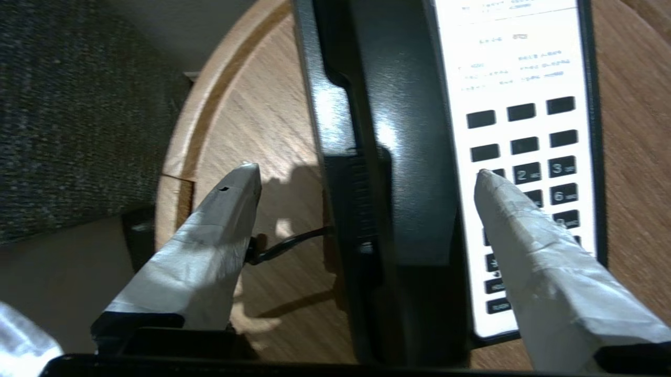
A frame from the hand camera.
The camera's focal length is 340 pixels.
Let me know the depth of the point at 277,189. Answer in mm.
222mm
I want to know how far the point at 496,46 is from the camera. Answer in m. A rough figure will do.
0.17m
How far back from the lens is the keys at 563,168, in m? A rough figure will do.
0.18m
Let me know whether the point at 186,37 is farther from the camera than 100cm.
nope
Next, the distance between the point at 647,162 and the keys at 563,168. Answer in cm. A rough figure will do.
14cm
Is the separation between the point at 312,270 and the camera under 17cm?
nope
